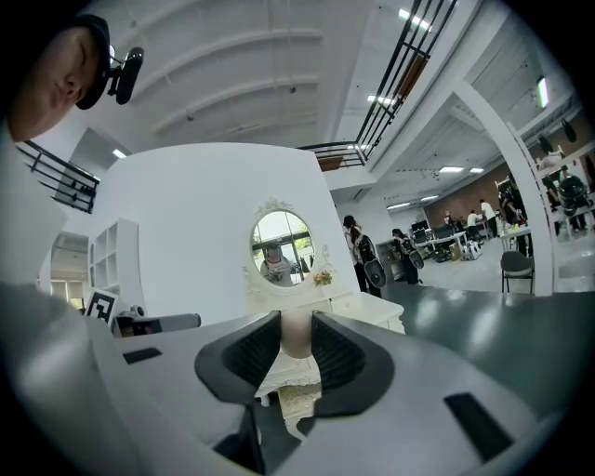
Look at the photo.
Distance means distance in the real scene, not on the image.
I'm wondering how far point (201, 193) is from point (366, 201).
Somewhere around 4376 mm.
Judging from the image, how far is point (198, 158) from point (365, 309)?
Straight line: 1811 mm.
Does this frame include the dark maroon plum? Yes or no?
no
Now determine: point (355, 163) or the vanity, which is farther from the camera? If it isn't there, say 'unknown'.
Point (355, 163) is more distant.
